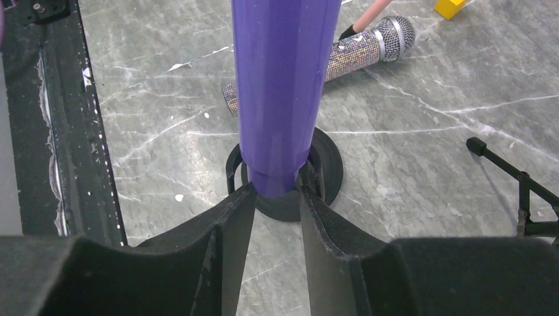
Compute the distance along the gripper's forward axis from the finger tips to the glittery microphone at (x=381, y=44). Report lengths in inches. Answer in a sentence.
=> Counting only the direction the gripper points, the glittery microphone at (x=381, y=44) is ahead of the jaw tips by 9 in.
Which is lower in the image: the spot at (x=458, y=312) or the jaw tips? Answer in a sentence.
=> The spot at (x=458, y=312) is lower in the image.
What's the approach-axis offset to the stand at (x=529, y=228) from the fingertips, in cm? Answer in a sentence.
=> To be level with the stand at (x=529, y=228), the gripper must still advance 4 cm.
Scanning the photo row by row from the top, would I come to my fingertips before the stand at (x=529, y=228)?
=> Yes.
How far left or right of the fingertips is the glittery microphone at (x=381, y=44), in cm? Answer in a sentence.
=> The left-right offset of the glittery microphone at (x=381, y=44) with respect to the end effector is 11 cm to the right.
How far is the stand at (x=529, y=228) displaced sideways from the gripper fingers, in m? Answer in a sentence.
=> Laterally, the stand at (x=529, y=228) lies away from the gripper tips by 0.24 m to the right.
